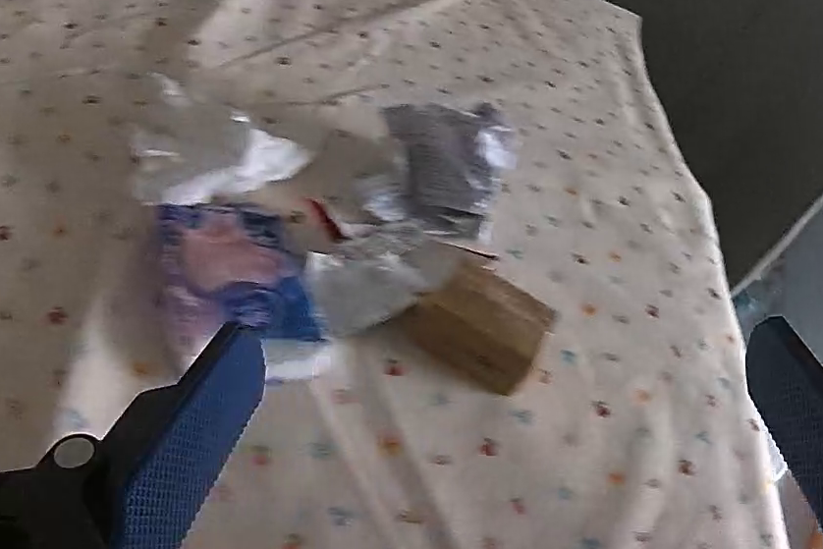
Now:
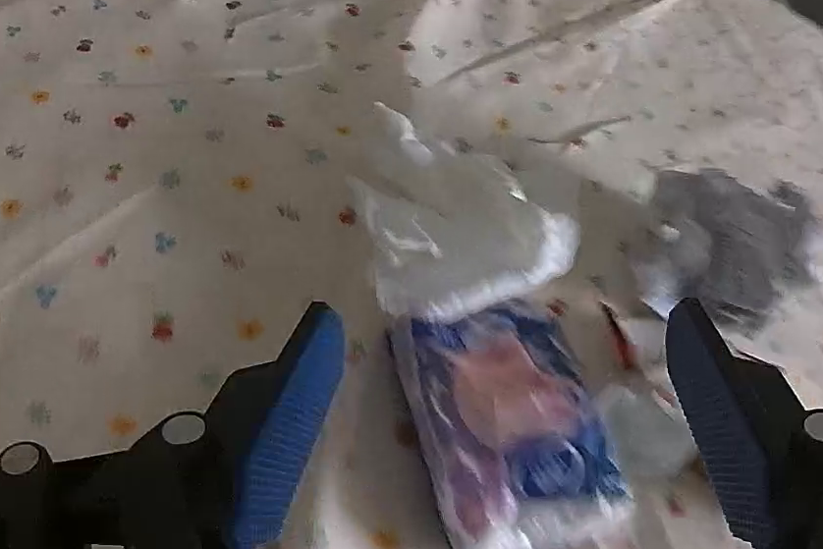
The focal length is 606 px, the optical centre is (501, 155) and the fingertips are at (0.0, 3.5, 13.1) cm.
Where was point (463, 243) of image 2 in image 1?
[197, 154]
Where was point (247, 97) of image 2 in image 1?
[75, 86]
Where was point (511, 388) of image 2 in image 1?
[228, 251]
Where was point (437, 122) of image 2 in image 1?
[209, 92]
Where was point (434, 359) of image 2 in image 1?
[169, 232]
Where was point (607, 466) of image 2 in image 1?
[309, 315]
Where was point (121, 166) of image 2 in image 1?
out of view
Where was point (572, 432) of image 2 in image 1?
[273, 283]
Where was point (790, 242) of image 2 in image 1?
[472, 142]
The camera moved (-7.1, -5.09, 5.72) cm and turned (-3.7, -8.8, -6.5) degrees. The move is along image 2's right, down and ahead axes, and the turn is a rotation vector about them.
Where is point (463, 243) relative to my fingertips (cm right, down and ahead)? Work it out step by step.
Same point in image 1: (197, 154)
Lens distortion: too large to triangulate
Estimated depth ~ 16.6 cm
Right of the camera = (x - centre x) * depth / focal length = (463 - 501) * 16.6 / 606 = -1.0 cm
Down from the camera = (y - centre y) * depth / focal length = (243 - 155) * 16.6 / 606 = 2.4 cm
From the fingertips = (right, down, depth) - fingertips = (-1.0, 2.4, 16.6) - (0.0, 3.5, 13.1) = (-1.0, -1.1, 3.5) cm
Between the fingers? no
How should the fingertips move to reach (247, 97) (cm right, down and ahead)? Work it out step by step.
Same point in image 1: (75, 86)
Lens distortion: too large to triangulate
Estimated depth ~ 21.2 cm
Right of the camera ~ -9.5 cm
Down from the camera ~ -2.2 cm
From the fingertips = (right, down, depth) - fingertips = (-9.5, -2.2, 21.2) - (0.0, 3.5, 13.1) = (-9.5, -5.7, 8.1) cm
Between the fingers? no
